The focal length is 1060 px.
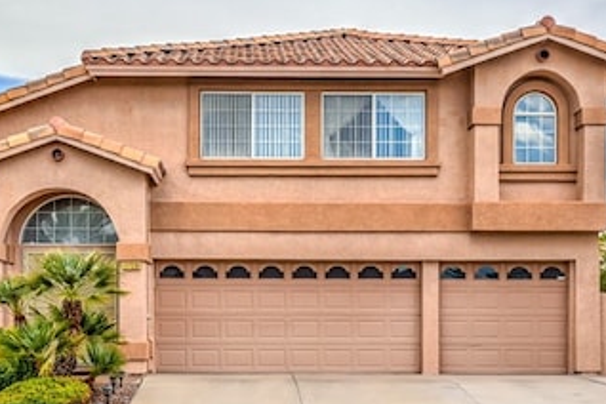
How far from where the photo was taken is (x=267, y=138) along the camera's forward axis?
851 inches

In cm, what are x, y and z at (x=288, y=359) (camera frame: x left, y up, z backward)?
(29, -313, -2132)

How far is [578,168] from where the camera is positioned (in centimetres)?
2136

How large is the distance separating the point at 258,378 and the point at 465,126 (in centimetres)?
652

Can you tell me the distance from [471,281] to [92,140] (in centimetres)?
809

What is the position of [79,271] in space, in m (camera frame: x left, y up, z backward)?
(3.55, -1.10, -16.76)

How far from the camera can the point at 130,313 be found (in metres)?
20.1

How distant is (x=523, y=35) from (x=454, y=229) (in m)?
4.07

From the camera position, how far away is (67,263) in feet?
55.0

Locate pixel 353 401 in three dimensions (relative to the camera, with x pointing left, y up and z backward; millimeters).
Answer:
(-847, -3364, -18190)

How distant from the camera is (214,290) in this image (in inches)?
842

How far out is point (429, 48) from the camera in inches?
924

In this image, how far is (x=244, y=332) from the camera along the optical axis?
21.3 m

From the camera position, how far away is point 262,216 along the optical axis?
2130cm

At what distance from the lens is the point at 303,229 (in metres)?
21.3

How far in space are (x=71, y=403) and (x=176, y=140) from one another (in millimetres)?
7485

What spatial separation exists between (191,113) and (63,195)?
3052 mm

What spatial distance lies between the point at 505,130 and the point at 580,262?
9.83ft
